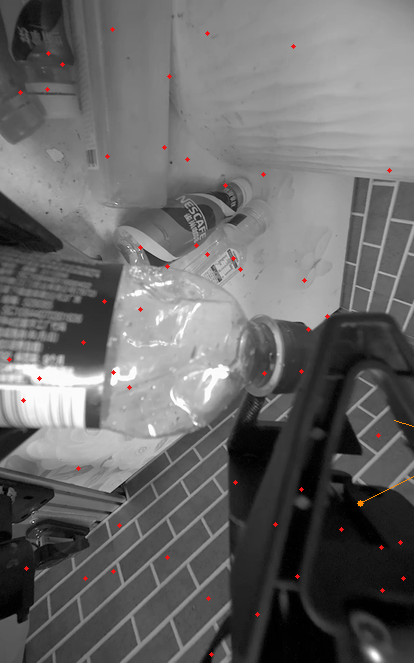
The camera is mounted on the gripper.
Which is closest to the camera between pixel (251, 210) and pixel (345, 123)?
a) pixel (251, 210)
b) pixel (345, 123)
b)
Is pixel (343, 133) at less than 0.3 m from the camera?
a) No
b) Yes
b)
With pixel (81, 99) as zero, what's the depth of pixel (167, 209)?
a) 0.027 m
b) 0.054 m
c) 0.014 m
b)
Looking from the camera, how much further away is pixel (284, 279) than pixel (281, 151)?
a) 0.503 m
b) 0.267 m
b)
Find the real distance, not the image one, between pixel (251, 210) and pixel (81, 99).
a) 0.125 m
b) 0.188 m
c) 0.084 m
b)
